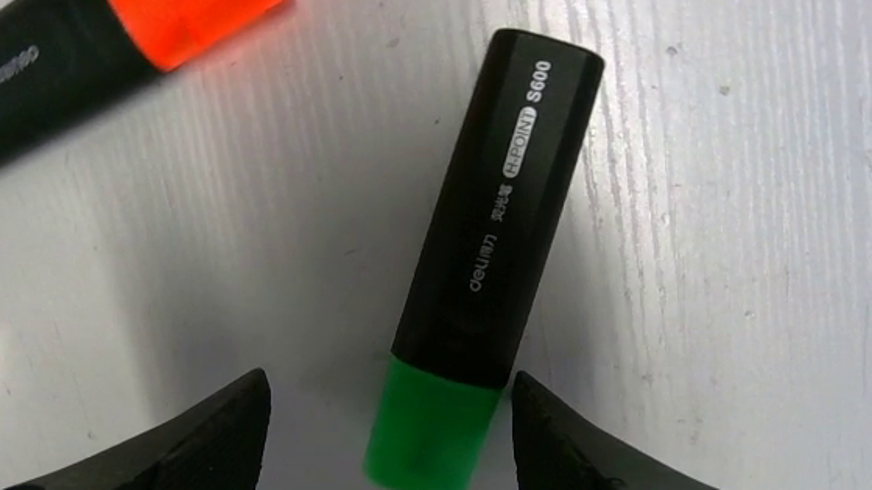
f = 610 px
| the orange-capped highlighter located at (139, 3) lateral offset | left by 4.8 cm |
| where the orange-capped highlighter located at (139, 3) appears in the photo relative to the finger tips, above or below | above |
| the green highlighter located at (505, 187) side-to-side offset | right by 2.5 cm |
